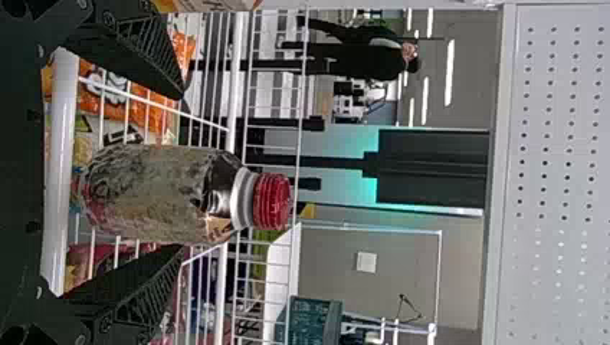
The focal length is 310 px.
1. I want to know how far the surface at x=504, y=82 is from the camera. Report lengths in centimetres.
37.1 centimetres
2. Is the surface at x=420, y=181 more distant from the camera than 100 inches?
no
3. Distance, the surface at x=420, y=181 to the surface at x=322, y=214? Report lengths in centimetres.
89.2 centimetres
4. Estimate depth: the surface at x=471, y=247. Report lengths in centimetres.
192.1 centimetres
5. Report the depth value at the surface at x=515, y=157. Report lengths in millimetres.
368 millimetres
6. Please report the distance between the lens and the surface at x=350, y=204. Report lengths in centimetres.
211.5 centimetres
